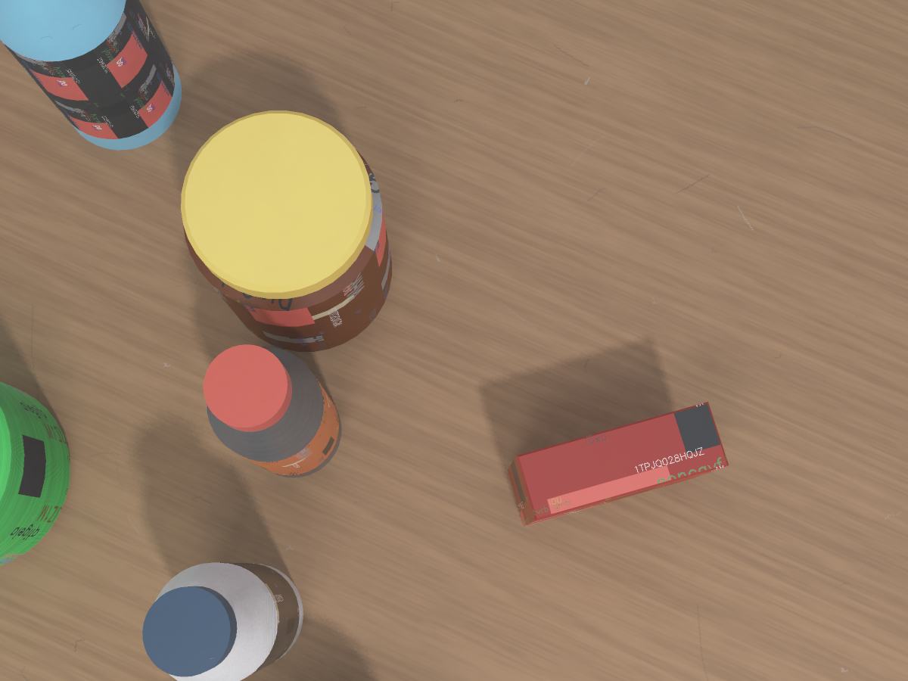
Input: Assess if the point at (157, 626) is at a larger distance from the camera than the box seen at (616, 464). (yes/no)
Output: no
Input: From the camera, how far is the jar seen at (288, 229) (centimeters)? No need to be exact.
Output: 45 cm
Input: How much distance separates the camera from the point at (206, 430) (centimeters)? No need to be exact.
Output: 55 cm
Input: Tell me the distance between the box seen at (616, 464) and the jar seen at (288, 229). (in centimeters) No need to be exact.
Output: 16 cm
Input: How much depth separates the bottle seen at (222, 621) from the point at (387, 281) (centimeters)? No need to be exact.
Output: 14 cm
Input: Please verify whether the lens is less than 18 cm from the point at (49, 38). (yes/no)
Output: no
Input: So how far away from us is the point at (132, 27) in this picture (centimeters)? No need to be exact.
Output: 49 cm
